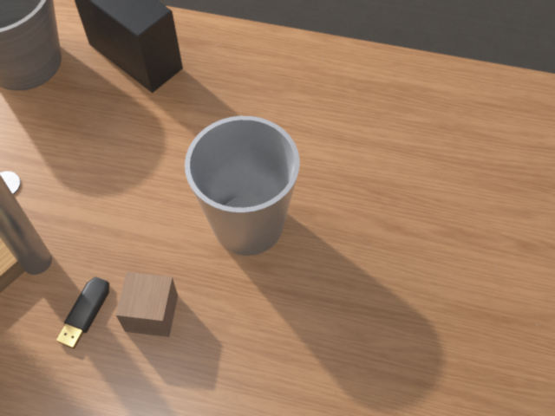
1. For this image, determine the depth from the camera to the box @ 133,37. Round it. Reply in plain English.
The depth is 52 cm.
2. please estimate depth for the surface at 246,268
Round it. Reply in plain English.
Estimated at 50 cm.
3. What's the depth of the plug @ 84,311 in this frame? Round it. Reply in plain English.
Somewhere near 48 cm.
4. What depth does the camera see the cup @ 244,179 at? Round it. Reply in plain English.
About 51 cm.
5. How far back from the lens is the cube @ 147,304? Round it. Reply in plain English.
About 45 cm from the camera.
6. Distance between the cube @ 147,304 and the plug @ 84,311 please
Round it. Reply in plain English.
Best guess: 5 cm.
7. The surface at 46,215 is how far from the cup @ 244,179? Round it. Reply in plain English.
About 14 cm, straight-line.
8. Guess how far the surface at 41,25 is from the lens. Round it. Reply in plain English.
About 53 cm.
